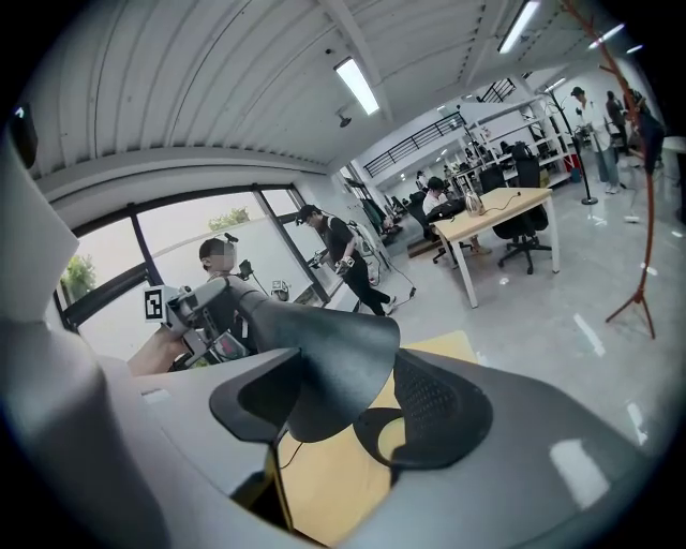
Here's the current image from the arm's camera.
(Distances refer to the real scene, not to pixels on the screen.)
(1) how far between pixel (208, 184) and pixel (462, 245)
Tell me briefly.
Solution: Somewhere around 380 cm.
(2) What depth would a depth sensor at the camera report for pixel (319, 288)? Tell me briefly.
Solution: I'd say 252 cm.
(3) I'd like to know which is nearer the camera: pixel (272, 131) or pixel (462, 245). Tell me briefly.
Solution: Going with pixel (272, 131).
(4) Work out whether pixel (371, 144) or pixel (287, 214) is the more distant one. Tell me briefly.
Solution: Pixel (371, 144) is deeper.
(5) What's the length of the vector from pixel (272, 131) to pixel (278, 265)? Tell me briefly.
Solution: About 185 cm, straight-line.
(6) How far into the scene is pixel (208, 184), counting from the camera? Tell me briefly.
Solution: The camera is 149 cm from pixel (208, 184).
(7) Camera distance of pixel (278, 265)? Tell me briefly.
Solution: Approximately 214 cm.
